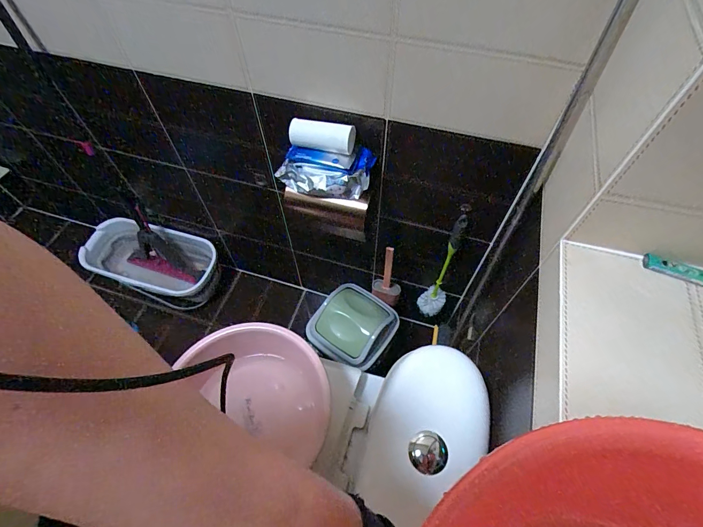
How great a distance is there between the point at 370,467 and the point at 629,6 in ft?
2.35

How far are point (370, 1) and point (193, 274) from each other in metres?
1.25

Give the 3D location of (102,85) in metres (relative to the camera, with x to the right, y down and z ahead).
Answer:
(-0.701, -0.502, 1.006)

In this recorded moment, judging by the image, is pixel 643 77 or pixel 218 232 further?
pixel 218 232

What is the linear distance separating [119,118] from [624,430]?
1332mm

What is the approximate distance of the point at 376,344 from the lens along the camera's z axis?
3.431 ft

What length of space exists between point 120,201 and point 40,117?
35.3 cm

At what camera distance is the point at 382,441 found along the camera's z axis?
58.9 centimetres

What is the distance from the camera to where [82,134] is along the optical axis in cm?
118.9

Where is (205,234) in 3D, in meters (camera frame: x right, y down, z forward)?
(-0.595, -0.119, 1.460)

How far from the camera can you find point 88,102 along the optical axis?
1.09 m

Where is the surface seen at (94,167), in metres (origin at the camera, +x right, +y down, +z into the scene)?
(-0.935, -0.350, 1.303)

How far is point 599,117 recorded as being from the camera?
20.25 inches

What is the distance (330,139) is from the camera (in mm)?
760

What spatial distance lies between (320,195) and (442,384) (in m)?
0.47

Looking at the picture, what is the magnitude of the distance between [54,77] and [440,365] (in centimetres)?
132.4

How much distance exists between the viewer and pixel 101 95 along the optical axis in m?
1.03

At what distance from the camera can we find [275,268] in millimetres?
1564

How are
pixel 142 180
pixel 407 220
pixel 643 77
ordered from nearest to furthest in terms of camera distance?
pixel 643 77, pixel 407 220, pixel 142 180

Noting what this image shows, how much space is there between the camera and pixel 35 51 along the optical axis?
993 mm

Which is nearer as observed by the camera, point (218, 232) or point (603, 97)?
point (603, 97)

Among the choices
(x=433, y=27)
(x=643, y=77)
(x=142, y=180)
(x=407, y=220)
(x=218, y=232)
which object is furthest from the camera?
(x=218, y=232)

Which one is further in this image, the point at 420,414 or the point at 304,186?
the point at 304,186
